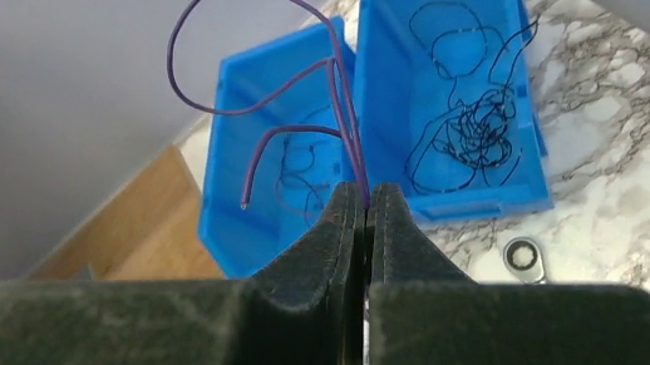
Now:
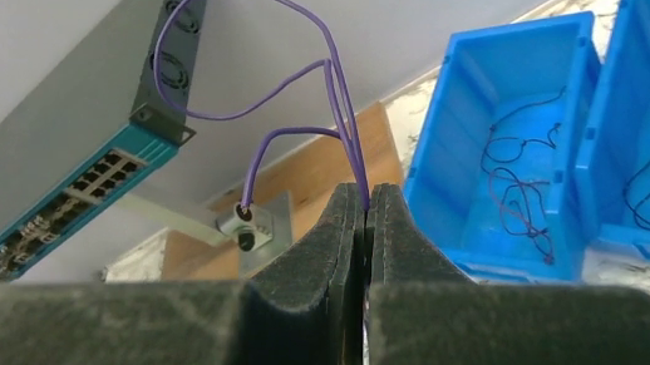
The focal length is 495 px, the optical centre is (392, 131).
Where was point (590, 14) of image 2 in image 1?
[338, 18]
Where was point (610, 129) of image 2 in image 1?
[375, 116]
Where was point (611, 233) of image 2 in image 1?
hidden
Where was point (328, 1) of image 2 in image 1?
[82, 51]
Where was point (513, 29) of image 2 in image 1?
[280, 43]
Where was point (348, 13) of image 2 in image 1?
[109, 59]
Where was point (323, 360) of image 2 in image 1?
on the gripper
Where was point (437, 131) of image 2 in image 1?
[224, 156]
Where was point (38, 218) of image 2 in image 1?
out of view
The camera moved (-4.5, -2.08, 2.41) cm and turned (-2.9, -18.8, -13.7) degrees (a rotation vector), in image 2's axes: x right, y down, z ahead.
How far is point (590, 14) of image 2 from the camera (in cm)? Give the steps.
Match in image 1: (338, 18)
Lens distortion: small
With the camera's turn undone = (338, 18) rotated by (2.9, 18.8, 13.7) degrees = (534, -2)
Disparity in x = 534 − 590 = -56 px
Pixels from centre = 534 − 392 = 142 px
Depth = (focal length × move right − pixels from centre × move ahead) ÷ disparity = (495 × (-4.5) − 142 × 2.41) ÷ (-56) = (-2227.5 − 342.22) ÷ (-56) = -2569.72 ÷ (-56) = 45.9 cm
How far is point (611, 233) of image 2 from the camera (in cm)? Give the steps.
Match in image 1: hidden, so can't triangulate
Estimated depth ≈ 39.4 cm
